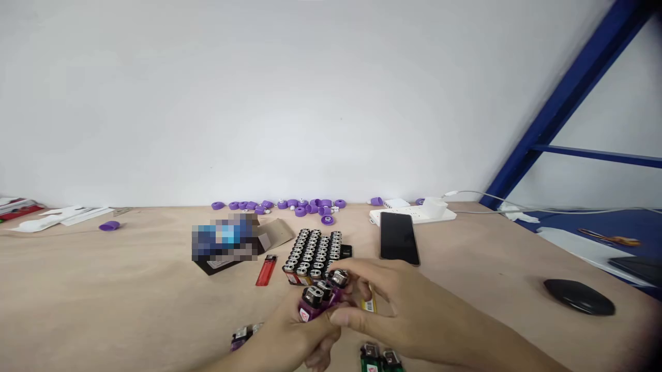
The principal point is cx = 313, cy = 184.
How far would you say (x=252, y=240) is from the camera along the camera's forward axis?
0.372 m

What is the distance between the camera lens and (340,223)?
48.5 centimetres

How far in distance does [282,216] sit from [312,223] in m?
0.112

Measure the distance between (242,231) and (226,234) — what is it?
0.035 meters

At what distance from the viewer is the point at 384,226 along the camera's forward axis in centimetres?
41.1

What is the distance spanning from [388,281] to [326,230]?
31.0cm

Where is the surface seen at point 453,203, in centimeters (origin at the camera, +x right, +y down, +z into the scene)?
(48.6, 8.9, 55.6)

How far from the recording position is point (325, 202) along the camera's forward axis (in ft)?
1.835

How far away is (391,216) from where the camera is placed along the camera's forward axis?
1.429ft

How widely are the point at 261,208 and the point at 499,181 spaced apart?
762mm

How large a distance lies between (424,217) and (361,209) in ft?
0.583

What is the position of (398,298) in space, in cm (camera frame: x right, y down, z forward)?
(7.5, 13.1, 13.9)

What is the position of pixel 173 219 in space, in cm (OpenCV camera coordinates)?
(-49.9, 16.8, 57.3)

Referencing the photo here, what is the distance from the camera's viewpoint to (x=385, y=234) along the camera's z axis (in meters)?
0.389

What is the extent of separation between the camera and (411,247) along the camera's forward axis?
35.6 centimetres

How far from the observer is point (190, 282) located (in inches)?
13.37

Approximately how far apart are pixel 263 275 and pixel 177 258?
0.817 feet

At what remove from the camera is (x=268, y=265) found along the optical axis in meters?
0.355
